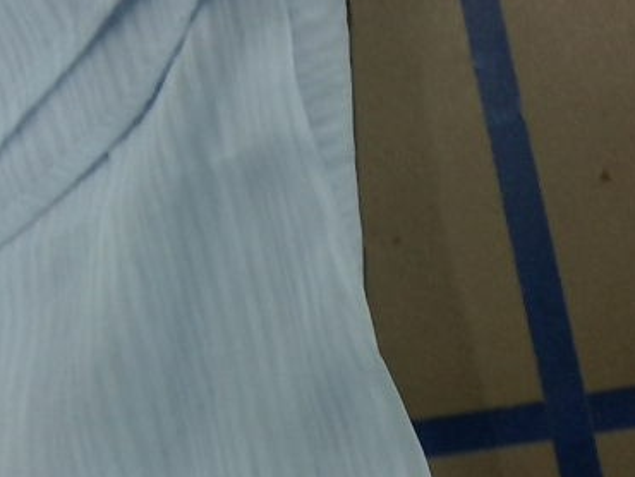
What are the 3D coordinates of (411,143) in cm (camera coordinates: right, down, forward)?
(2.5, -2.5, 20.9)

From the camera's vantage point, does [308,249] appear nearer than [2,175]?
Yes

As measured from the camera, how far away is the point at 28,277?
0.757 ft

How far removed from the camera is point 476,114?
20.6 cm

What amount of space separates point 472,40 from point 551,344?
8.1 cm

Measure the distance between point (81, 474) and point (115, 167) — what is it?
3.35 inches

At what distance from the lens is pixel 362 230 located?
21.1 centimetres

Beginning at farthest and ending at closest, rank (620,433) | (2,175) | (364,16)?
(2,175)
(364,16)
(620,433)

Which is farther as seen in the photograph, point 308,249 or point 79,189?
point 79,189

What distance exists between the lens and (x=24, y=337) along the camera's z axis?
0.229 metres

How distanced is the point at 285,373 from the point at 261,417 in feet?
0.044

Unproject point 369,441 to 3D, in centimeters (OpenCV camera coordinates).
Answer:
(1.3, 5.0, 19.6)

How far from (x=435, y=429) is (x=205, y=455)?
6.0cm

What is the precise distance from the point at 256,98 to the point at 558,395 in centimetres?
10.6

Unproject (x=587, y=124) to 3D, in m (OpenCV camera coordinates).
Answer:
(0.068, -0.029, 0.199)

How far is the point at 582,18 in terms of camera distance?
0.660 feet

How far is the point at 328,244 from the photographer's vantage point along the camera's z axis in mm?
198

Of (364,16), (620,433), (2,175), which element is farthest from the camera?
(2,175)

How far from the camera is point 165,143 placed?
0.726 ft

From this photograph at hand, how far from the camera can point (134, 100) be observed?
0.226 m

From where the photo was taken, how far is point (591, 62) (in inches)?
7.87

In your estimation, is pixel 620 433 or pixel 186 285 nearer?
pixel 620 433
